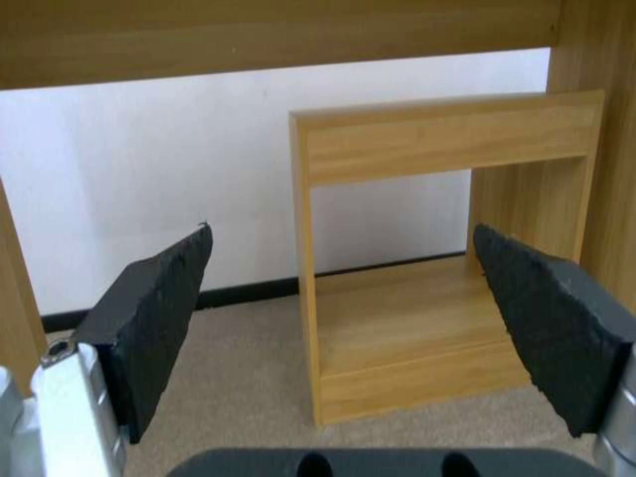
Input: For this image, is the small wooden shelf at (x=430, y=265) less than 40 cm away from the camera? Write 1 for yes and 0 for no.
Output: 0
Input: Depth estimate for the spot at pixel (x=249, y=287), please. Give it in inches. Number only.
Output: 43.8
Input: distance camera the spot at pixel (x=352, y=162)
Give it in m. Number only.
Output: 0.577
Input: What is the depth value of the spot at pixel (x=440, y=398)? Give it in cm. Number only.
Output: 71.1
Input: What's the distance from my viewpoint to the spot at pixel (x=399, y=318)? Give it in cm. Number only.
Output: 80.8
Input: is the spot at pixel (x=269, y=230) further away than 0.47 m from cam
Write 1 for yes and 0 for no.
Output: 1
